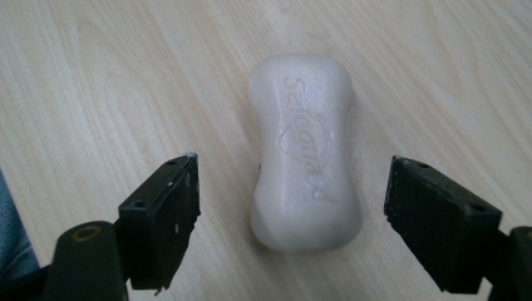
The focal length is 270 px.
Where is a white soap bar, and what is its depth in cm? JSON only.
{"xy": [305, 215], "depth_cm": 11.5}
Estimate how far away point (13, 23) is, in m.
0.157
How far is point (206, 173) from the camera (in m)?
0.145
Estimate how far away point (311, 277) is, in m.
0.138
